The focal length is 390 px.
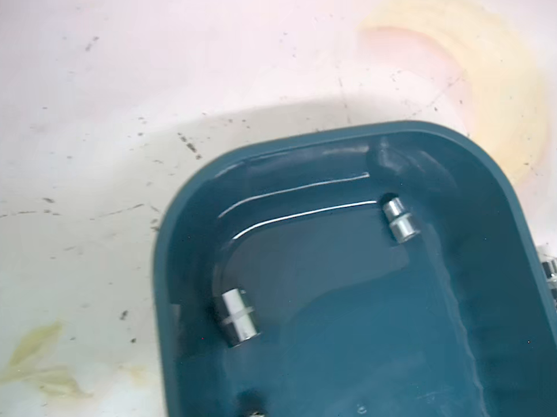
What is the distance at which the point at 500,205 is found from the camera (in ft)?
0.575

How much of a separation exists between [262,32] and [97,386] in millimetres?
221

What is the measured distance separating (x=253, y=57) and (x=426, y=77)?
0.119m

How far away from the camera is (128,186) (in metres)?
0.237

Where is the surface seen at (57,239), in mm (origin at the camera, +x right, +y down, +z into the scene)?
(-118, 17, 227)

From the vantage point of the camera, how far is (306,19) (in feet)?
0.901

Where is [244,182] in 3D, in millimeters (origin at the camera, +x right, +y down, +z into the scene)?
(-15, -11, 185)

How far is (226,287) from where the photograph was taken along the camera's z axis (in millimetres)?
217

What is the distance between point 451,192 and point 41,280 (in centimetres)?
22.4

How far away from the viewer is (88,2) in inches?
10.65

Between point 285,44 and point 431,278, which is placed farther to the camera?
point 285,44

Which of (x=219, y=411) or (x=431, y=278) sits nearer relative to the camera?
(x=219, y=411)

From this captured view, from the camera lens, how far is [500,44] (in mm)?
277

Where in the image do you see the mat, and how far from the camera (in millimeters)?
(21, 142), 243 millimeters

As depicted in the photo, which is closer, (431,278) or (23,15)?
(431,278)

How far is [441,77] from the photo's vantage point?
0.874ft

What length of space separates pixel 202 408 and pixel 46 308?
0.345 feet

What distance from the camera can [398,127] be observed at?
0.179m
